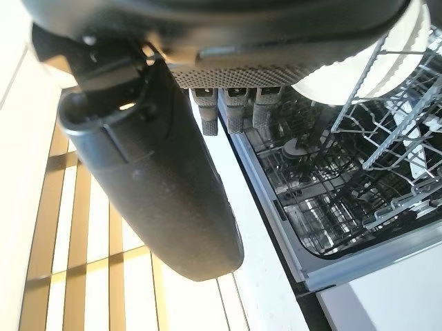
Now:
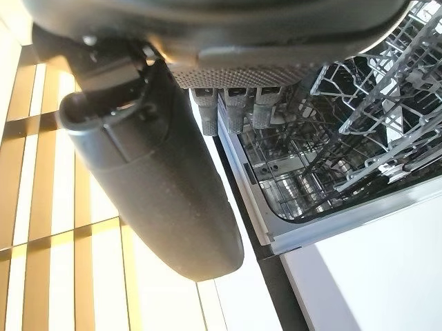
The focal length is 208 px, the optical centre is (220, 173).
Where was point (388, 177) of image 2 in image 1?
[416, 212]
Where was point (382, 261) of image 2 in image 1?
[415, 299]
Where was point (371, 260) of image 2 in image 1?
[405, 298]
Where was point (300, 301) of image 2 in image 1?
out of view
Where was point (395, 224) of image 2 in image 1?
[425, 261]
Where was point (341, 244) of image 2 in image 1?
[374, 282]
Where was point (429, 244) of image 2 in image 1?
out of view
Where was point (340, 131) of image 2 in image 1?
[364, 167]
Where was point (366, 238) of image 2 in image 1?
[398, 275]
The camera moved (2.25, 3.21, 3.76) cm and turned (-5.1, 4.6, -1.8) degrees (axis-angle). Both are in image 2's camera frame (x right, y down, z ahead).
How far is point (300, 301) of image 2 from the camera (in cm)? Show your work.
In image 1: out of view, so can't triangulate
Depth ≈ 19.3 cm
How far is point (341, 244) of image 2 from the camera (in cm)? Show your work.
In image 1: (374, 282)
Lens distortion: small
Corrected for the turn = (374, 282) rotated by (5.1, -4.6, 1.8) degrees = (341, 259)
Shift in y = 259 − 244 = 15 px
Pixels from centre = 259 − 173 = 86 px
Depth = (focal length × move down − pixels from centre × move ahead) ÷ shift = (208 × 3.21 − 86 × 3.76) ÷ 15 = (667.68 − 323.36) ÷ 15 = 344.32 ÷ 15 = 23.0 cm
